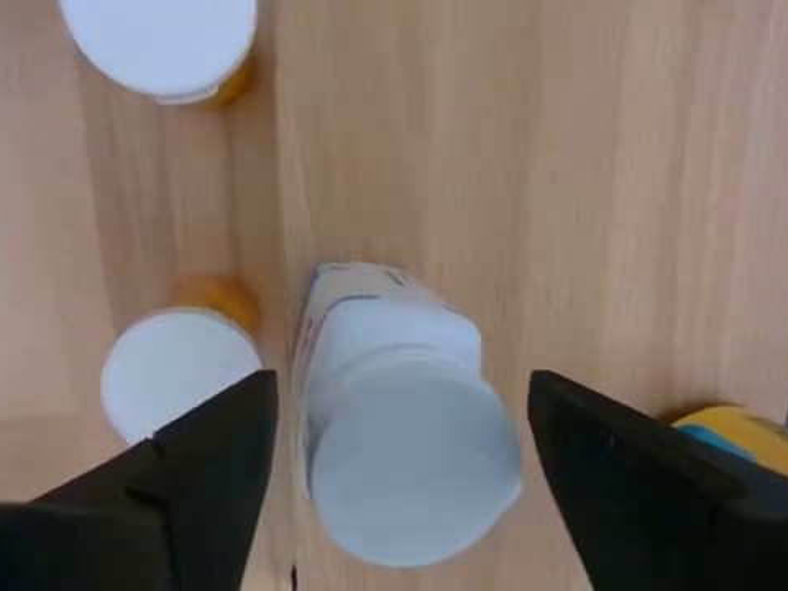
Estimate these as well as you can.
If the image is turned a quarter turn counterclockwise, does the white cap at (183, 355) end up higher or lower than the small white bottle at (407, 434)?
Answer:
Lower.
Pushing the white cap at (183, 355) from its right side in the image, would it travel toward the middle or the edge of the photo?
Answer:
The edge.
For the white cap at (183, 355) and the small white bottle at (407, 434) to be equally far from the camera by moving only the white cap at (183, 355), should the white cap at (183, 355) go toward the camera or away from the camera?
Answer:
Toward the camera.
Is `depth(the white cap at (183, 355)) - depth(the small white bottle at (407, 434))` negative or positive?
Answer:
Positive.
